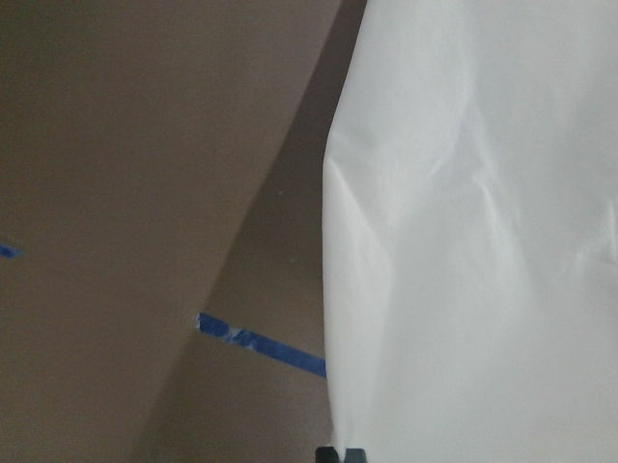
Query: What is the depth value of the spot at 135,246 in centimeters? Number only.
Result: 22.8
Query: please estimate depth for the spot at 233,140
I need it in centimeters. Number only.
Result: 23.2
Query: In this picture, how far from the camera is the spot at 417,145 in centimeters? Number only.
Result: 24.6
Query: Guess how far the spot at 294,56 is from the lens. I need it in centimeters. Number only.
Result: 23.5
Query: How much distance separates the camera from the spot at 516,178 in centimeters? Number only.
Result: 25.6
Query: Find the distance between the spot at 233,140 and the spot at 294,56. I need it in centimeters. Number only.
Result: 5.5
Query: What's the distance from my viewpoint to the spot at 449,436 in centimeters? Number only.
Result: 22.2
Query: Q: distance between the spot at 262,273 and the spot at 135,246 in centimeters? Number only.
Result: 6.6
